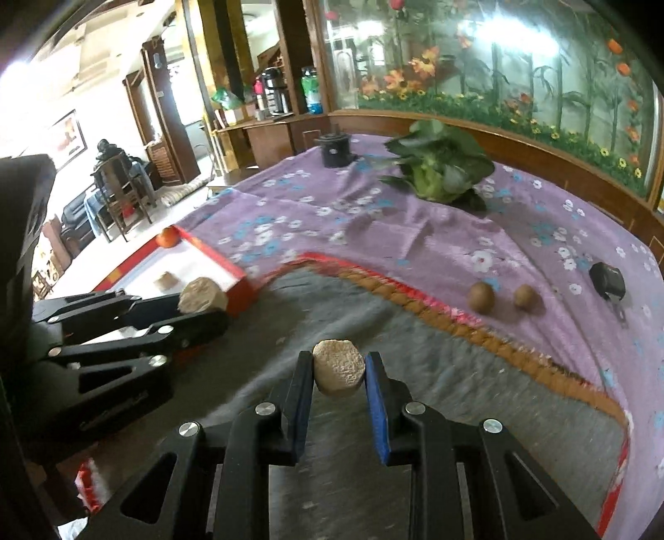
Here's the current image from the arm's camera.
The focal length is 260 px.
At what distance from the camera does the spot at (336, 373) appear?
Roughly 115 millimeters from the viewpoint.
How far away does the spot at (291, 182) sit from the point where this was shot?
The depth is 434 millimeters.
Need depth of the spot at (280, 504) from the camera.
Approximately 118 millimeters.
Out of the spot at (486, 182) and the spot at (372, 509), which is closer in?
The closer one is the spot at (372, 509).
What depth does the camera see the spot at (282, 126) at?
Maybe 1242 millimeters.
distance from camera to the spot at (543, 214)?
I'd say 294 millimeters.
